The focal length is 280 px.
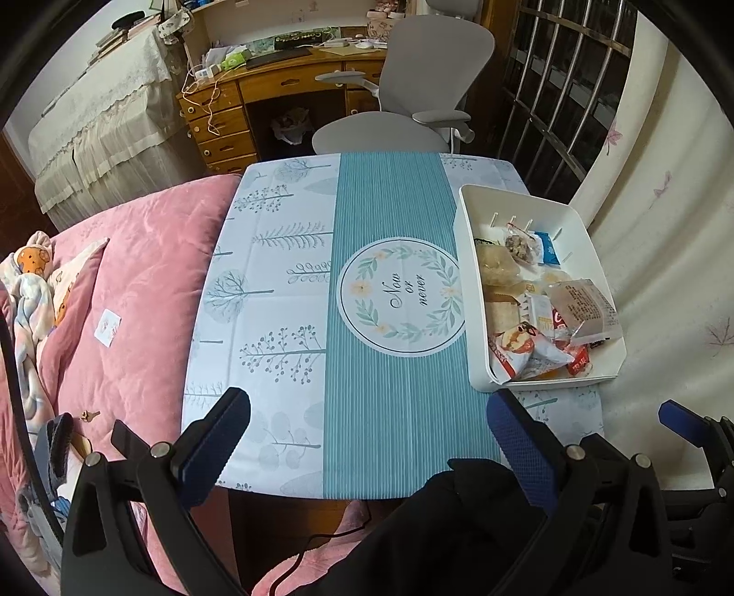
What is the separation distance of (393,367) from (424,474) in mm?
148

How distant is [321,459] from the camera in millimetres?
318

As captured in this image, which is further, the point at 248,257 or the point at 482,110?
the point at 482,110

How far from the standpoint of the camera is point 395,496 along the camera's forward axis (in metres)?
0.296

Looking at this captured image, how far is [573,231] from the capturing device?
0.408 m

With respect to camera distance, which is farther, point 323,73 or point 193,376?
point 323,73

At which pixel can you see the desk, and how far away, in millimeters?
[284, 256], 453 millimeters

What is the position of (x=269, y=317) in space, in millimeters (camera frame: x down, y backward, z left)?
(9, -405, 142)

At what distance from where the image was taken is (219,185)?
29.17 inches

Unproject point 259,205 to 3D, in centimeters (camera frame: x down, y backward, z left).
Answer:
(-21.3, -51.6, 21.3)

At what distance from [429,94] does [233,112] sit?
36.70 inches

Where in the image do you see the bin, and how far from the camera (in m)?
(468, 284), 0.371 m

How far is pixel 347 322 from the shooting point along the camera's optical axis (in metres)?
0.399

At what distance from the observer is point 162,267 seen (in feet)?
2.021

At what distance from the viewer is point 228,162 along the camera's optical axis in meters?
1.297

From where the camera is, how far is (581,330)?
0.953ft

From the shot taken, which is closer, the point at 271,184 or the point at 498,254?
the point at 498,254

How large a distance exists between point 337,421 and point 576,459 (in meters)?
0.311

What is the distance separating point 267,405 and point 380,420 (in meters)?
0.150
